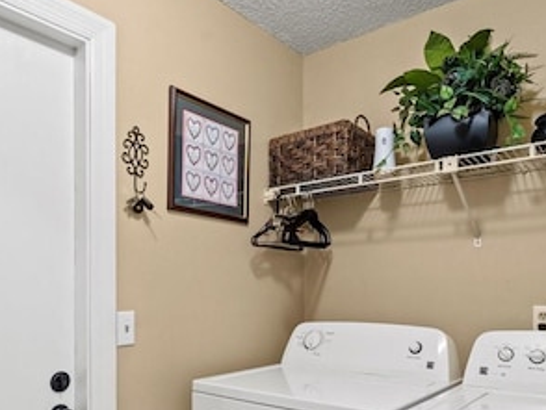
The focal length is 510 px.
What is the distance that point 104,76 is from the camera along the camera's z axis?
1.66 m

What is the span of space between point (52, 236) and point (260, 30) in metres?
1.38

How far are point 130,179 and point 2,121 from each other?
16.1 inches

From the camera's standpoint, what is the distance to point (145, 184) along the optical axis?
177 centimetres

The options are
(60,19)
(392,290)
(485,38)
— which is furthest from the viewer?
(392,290)

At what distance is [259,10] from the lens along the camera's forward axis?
2282 millimetres

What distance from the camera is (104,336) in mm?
1525

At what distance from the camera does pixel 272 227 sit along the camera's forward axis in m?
2.30

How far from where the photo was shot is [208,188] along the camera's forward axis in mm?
2023

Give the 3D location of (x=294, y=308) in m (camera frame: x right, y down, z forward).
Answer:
(0.10, 0.52, 2.42)

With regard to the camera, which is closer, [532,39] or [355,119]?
[532,39]

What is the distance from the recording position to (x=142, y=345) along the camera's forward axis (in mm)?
1670

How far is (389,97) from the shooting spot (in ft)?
7.73

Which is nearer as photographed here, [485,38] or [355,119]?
[485,38]

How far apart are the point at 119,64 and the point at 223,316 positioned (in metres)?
1.00

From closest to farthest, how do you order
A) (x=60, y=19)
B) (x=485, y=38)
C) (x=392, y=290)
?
(x=60, y=19), (x=485, y=38), (x=392, y=290)

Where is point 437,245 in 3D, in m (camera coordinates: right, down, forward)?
(0.67, 0.18, 2.10)

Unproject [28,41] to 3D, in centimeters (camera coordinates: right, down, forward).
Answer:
(-73, -47, 158)

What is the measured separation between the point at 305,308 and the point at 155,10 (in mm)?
1449

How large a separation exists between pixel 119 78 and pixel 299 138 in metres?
0.82

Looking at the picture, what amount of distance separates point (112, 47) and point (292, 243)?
1079 millimetres

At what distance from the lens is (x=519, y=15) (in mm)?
2050

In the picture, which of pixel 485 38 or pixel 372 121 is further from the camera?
pixel 372 121
